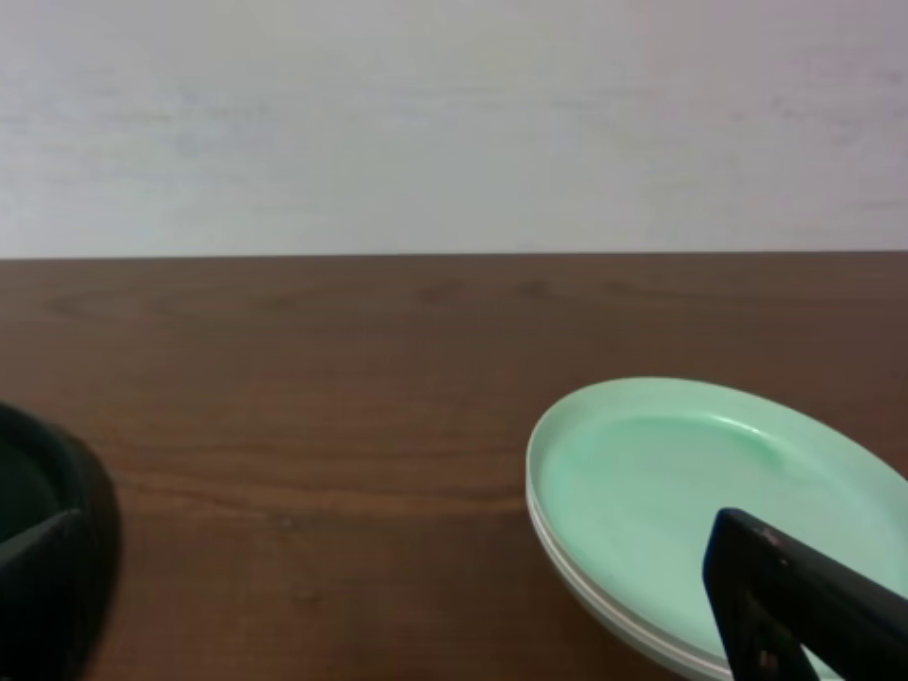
the top plate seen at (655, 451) side relative to gripper (left/right):
right
the top plate forward distance from tips along the gripper's axis:
22 cm
